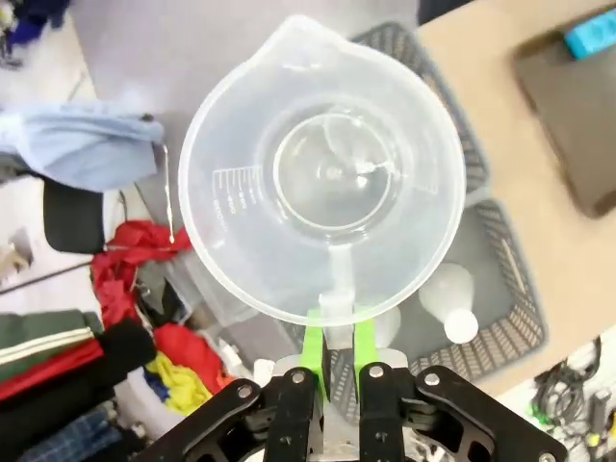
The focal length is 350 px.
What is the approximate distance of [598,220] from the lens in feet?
1.388

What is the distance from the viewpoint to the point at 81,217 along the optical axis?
4.032ft

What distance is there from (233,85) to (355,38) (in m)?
0.300

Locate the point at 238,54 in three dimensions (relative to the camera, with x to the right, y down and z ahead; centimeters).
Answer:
(-32.2, -80.6, 138.1)

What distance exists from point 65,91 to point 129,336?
5.112 feet

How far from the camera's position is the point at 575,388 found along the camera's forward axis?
583mm

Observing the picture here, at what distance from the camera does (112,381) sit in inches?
42.76

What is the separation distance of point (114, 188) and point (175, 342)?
73.2 cm

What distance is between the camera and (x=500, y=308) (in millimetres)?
481

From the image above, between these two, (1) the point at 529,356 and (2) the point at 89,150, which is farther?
(2) the point at 89,150

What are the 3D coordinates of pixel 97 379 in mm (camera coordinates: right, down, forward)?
(-746, 500, 992)

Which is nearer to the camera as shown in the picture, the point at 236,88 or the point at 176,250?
the point at 236,88

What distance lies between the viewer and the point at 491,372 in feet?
1.258

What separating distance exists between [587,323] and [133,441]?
2487 millimetres

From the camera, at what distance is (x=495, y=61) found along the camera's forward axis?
1.374 feet

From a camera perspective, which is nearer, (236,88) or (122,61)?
(236,88)

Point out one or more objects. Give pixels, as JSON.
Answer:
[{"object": "clear measuring beaker", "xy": [321, 173]}]

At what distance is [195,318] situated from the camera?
1.565 metres
